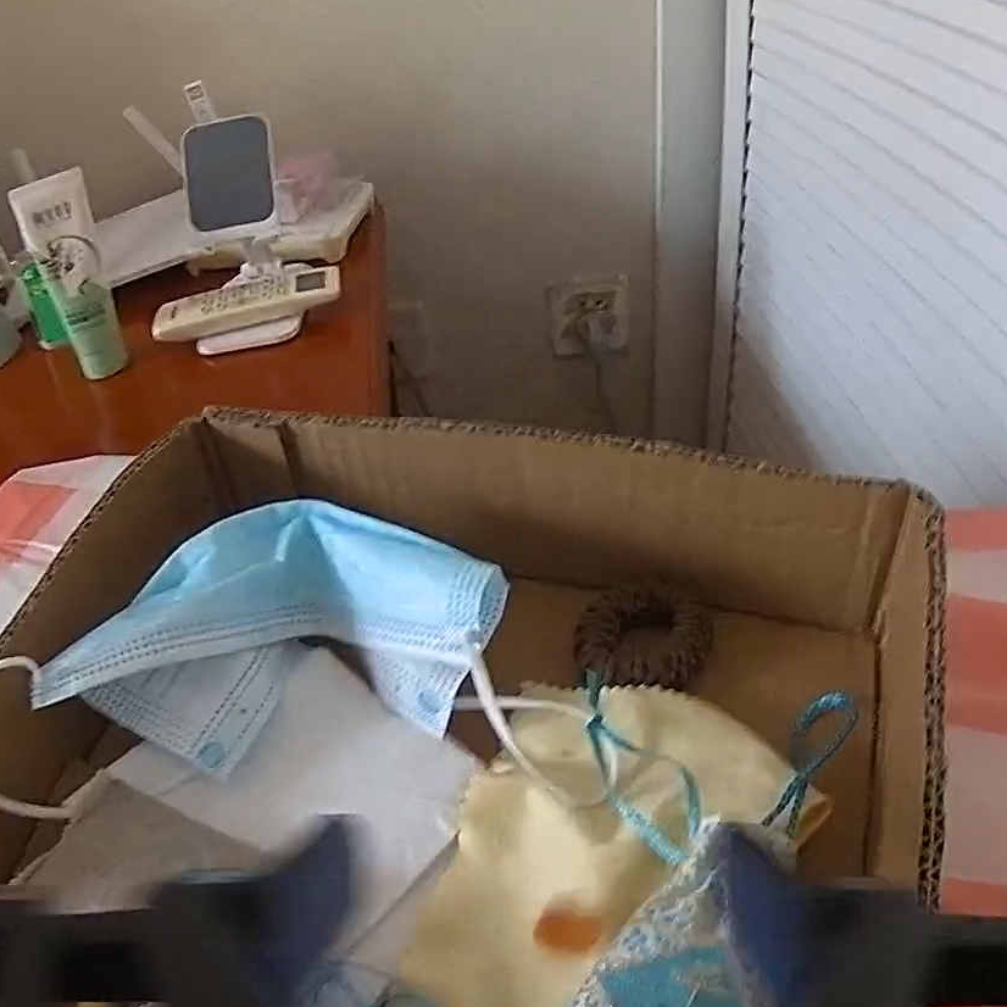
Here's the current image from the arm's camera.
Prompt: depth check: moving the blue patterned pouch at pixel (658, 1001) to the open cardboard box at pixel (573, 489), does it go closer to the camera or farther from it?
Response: farther

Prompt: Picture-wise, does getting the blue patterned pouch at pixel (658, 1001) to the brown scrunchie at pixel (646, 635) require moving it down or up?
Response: up

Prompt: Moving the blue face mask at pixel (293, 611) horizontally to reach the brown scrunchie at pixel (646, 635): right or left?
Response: right

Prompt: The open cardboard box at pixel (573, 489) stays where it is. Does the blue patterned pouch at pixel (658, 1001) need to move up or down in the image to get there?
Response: up

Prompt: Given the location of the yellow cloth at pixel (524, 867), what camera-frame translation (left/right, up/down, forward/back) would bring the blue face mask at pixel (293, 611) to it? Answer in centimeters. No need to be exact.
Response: right 7, down 7, back 4

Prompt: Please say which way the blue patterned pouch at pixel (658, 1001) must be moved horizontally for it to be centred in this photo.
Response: left

